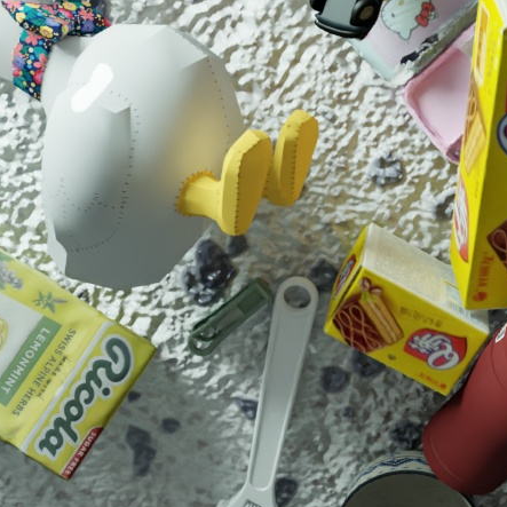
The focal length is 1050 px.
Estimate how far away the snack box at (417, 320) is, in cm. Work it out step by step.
Edge pixels: (339, 270), (481, 348)
True size ≈ 11.8 cm
Apparent size = √((481 − 339)² + (348 − 270)²) = 162 px
Depth = focal length × true size / apparent size = 1050 × 11.8 / 162 = 76.5 cm
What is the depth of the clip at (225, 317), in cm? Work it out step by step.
Edge pixels: (189, 350), (268, 282)
True size ≈ 8.0 cm
Apparent size = √((268 − 189)² + (350 − 282)²) = 104 px
Depth = focal length × true size / apparent size = 1050 × 8.0 / 104 = 80.8 cm
